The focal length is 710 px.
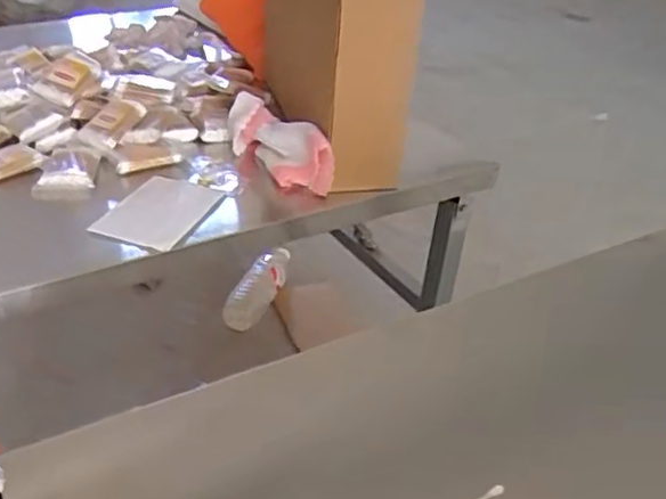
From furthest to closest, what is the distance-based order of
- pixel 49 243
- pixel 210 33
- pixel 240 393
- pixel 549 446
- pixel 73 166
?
pixel 240 393, pixel 549 446, pixel 210 33, pixel 73 166, pixel 49 243

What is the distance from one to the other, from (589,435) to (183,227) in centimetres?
130.7

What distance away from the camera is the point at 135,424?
2.014m

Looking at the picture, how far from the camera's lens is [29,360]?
113.1 centimetres

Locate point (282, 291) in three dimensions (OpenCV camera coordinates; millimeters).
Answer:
(-101, 80, 1381)

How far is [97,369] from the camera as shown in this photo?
1185mm

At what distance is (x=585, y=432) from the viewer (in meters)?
1.705

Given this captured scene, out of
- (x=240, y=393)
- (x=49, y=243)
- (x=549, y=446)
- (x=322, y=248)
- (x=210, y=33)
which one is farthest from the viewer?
(x=240, y=393)

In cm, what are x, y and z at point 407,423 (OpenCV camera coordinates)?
(18.2, 43.8, 185.1)

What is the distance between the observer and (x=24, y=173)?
766 mm

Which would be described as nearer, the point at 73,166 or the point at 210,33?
the point at 73,166

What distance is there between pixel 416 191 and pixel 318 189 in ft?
0.417

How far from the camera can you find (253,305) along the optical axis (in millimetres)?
1337

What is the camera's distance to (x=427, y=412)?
183.7 centimetres

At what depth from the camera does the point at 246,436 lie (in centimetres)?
198.4

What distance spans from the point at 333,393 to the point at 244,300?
0.682m

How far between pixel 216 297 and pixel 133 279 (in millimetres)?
161

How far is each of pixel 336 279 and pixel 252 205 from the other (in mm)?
626

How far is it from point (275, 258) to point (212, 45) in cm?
44.9

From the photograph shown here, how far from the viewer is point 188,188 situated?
0.779 meters

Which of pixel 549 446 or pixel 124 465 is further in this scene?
pixel 124 465

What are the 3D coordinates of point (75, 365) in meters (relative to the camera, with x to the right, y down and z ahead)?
(-0.434, 0.195, 1.169)
